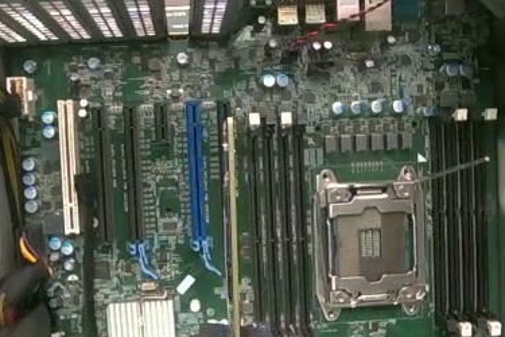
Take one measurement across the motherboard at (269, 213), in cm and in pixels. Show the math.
Actual span: about 31.4 cm
Endpoints: (31, 226), (494, 202)
Span in pixels = sqrt((494 - 31)^2 + (226 - 202)^2) = 464 px
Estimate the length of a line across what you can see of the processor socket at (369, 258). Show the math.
Actual span: about 8.3 cm
Endpoints: (367, 183), (371, 305)
Span in pixels = sqrt((371 - 367)^2 + (305 - 183)^2) = 122 px
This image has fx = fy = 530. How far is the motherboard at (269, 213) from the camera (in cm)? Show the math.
Distance = focal length * actual span / span in pixels = 530 * 31.4 / 464 = 35.9 cm
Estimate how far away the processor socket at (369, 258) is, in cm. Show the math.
Distance = focal length * actual span / span in pixels = 530 * 8.3 / 122 = 36.1 cm
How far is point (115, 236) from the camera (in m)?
0.357
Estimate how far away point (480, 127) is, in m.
0.360
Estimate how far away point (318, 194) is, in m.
0.359
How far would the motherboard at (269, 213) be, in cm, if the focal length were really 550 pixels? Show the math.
Distance = focal length * actual span / span in pixels = 550 * 31.4 / 464 = 37.2 cm
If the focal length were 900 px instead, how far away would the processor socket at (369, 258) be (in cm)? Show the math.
Distance = focal length * actual span / span in pixels = 900 * 8.3 / 122 = 61.2 cm
